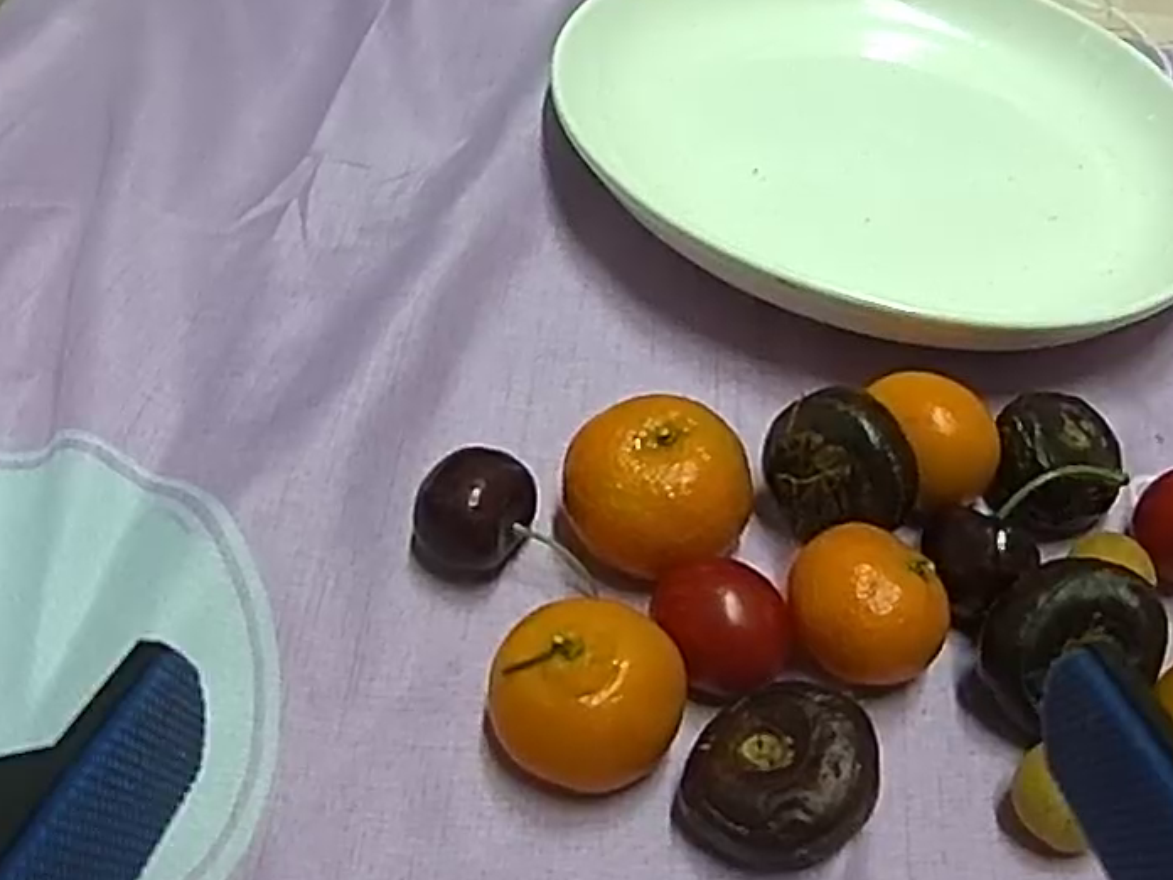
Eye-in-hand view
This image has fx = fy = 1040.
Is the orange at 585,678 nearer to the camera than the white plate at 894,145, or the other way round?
The orange, I think.

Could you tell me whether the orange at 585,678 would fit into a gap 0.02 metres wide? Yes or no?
no

